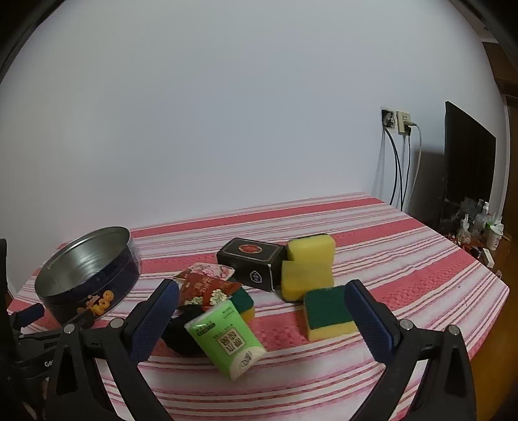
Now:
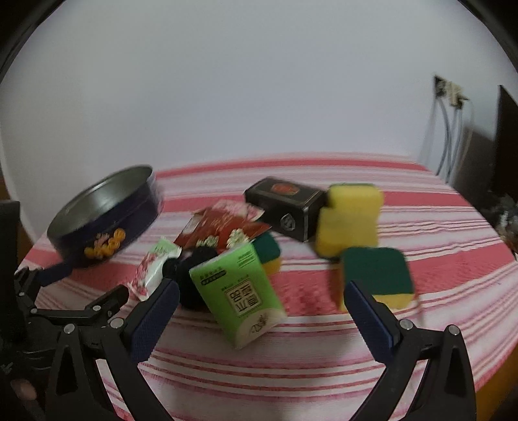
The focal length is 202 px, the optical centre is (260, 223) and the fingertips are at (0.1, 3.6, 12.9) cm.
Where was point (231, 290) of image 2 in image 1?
[221, 337]
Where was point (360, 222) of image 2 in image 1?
[317, 268]
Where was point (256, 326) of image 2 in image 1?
[244, 362]
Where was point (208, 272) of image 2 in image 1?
[201, 326]
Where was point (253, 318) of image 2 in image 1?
[241, 355]
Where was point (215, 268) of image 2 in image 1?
[206, 322]
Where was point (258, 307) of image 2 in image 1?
[243, 347]
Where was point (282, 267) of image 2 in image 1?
[256, 314]
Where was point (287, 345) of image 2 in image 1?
[271, 373]
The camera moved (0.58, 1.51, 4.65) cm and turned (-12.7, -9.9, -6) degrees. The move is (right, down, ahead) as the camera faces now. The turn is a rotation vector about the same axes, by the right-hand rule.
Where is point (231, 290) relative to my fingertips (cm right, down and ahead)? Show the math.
In image 1: (221, 337)
Lens distortion: too large to triangulate
Estimated depth ≈ 13.1 cm
Right of the camera ≈ -2.0 cm
Down from the camera ≈ 4.5 cm
From the fingertips = (right, down, depth) - fingertips = (-2.0, 4.5, 13.1) - (0.1, 3.6, 12.9) = (-2.1, 0.9, 0.2) cm
Between the fingers? maybe
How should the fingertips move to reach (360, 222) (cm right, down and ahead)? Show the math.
In image 1: (317, 268)
Lens distortion: too large to triangulate
Estimated depth ≈ 20.1 cm
Right of the camera ≈ 10.9 cm
Down from the camera ≈ -0.1 cm
From the fingertips = (right, down, depth) - fingertips = (10.9, -0.1, 20.1) - (0.1, 3.6, 12.9) = (10.8, -3.7, 7.2) cm
Between the fingers? no
